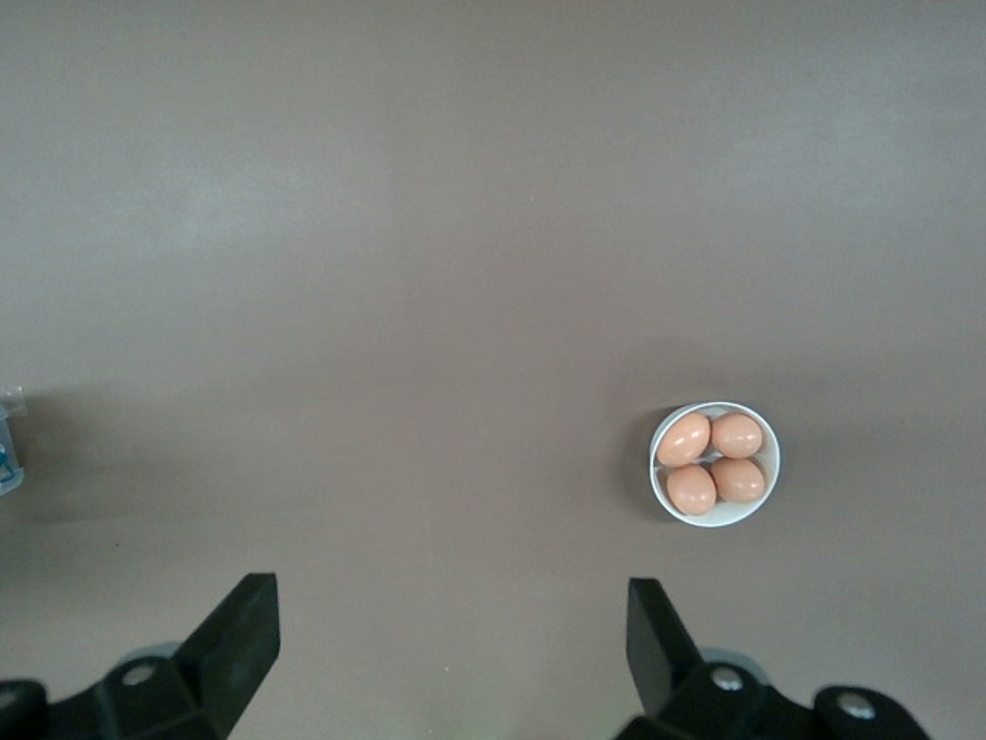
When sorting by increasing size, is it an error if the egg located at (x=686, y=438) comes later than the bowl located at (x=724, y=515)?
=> yes
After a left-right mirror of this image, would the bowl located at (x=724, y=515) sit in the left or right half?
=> left
